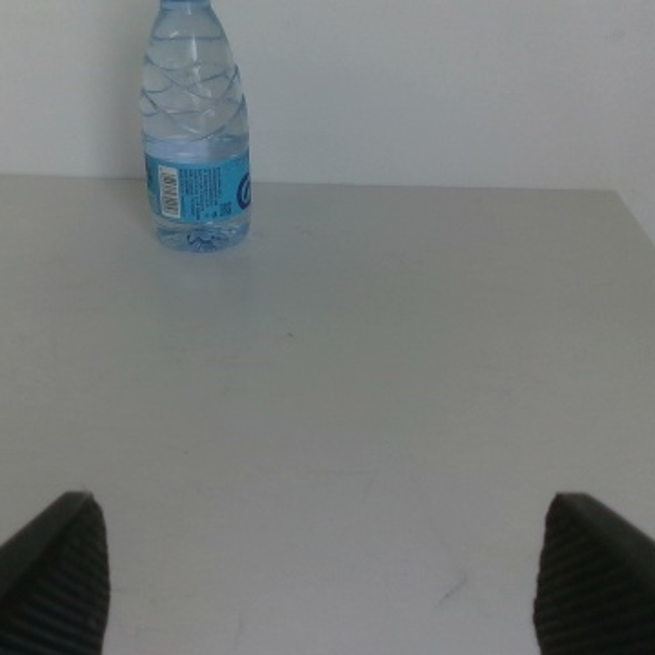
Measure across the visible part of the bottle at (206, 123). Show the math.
Real span ≈ 6.4 cm
Endpoints: (142, 129), (245, 120)
Span in the image = √((245 − 142)² + (129 − 120)²) = 103 px
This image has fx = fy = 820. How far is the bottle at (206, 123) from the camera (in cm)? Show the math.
Depth = focal length × real span / span in the image = 820 × 6.4 / 103 = 51.0 cm
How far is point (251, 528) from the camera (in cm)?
32.4
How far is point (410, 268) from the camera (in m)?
0.526
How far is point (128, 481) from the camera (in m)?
0.349
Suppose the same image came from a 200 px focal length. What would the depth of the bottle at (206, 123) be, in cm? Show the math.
Depth = focal length × real span / span in the image = 200 × 6.4 / 103 = 12.4 cm
